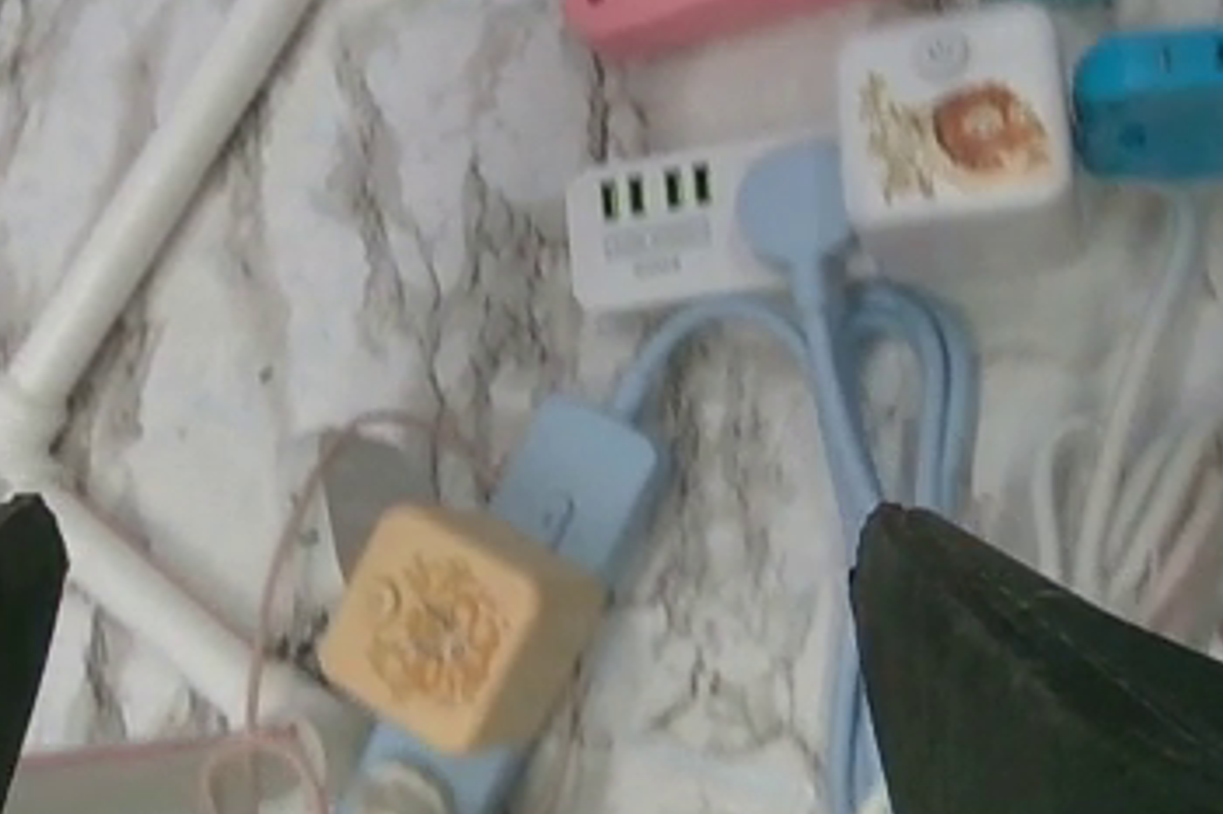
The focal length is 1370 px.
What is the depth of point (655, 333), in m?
0.44
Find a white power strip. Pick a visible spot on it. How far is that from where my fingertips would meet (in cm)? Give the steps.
Where the fingertips would meet: pixel (460, 542), depth: about 14.9 cm
White power strip: pixel (655, 232), depth: about 43.8 cm
Ahead = object depth - fingertip depth = 43.8 - 14.9 = 28.9 cm
Right of the fingertips: about 5.0 cm
Down from the fingertips: about -6.3 cm
Total distance = sqrt(ahead^2 + right^2 + down^2) = sqrt(28.9^2 + 5.0^2 + (-6.3)^2) = 30.0 cm
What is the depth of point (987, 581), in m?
0.12
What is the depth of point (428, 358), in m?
0.50
